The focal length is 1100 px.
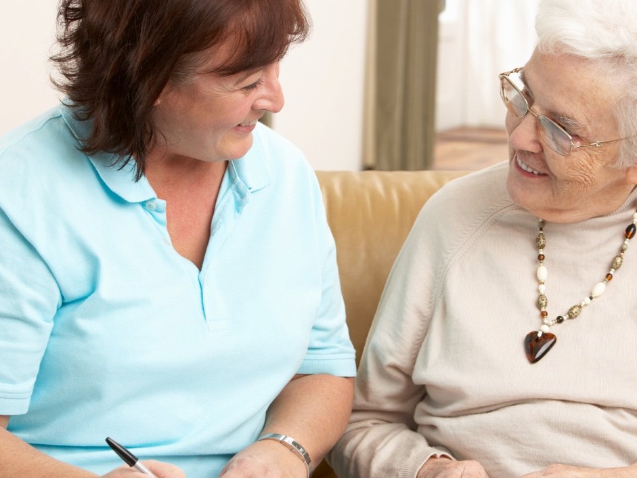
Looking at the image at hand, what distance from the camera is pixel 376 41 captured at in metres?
5.23

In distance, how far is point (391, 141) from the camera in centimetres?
534

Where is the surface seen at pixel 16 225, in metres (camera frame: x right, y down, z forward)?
(-0.34, -0.01, 1.26)

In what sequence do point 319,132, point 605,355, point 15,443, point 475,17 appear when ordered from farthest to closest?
point 475,17, point 319,132, point 605,355, point 15,443

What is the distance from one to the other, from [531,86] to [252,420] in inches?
23.6

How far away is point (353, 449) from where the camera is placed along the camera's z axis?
163cm

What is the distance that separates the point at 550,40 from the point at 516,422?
53 centimetres

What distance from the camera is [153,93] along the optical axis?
1.29m

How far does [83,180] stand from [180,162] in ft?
0.48

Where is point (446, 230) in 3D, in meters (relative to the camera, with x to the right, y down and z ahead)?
(0.19, -0.01, 1.66)

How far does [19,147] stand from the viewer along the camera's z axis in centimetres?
132

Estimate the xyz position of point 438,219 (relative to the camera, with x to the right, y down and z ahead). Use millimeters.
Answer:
(184, -31, 1673)

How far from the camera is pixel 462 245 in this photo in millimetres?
1640

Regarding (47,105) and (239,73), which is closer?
(239,73)

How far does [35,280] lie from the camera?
4.17 ft

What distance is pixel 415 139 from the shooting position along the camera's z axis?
18.3ft

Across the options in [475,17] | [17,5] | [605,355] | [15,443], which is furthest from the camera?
[475,17]

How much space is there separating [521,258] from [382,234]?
14.5 inches

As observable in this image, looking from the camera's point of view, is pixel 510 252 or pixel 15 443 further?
pixel 510 252

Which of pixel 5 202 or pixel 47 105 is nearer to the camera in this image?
pixel 5 202

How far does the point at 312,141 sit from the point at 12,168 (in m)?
3.57

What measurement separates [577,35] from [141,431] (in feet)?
2.51

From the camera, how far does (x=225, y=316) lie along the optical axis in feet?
4.56
